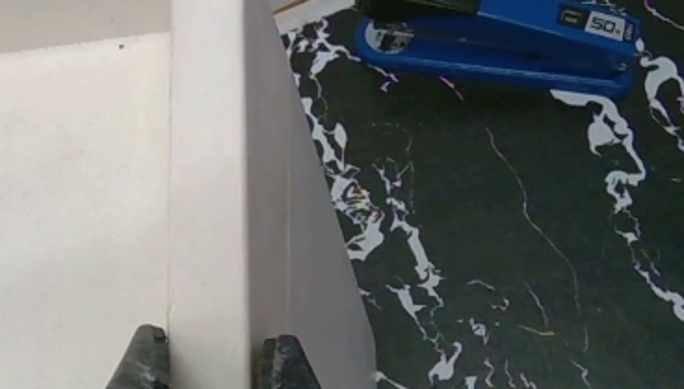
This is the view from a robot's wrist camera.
Locate a blue stapler and estimate the distance from the camera (m). If something is missing from the image, reply "absent".
Answer:
(499, 28), 0.44 m
Estimate depth: the white drawer box located at (209, 118). A rough figure will do. If something is missing from the image, reply "absent".
Answer:
0.14 m
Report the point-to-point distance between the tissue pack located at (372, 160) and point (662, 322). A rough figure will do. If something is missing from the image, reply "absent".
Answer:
absent
